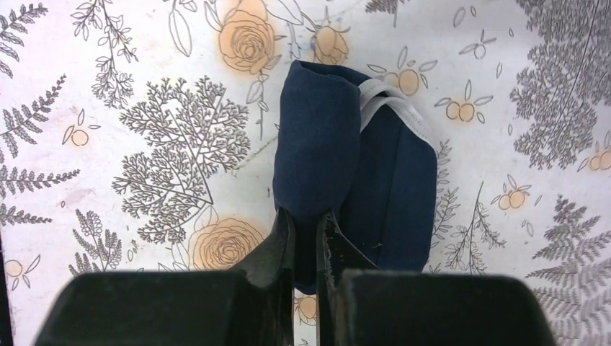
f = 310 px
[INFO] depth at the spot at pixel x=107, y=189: 15 centimetres
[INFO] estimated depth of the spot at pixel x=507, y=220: 18 centimetres
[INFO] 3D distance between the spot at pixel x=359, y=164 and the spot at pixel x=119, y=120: 12 centimetres
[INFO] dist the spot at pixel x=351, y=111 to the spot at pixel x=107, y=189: 12 centimetres
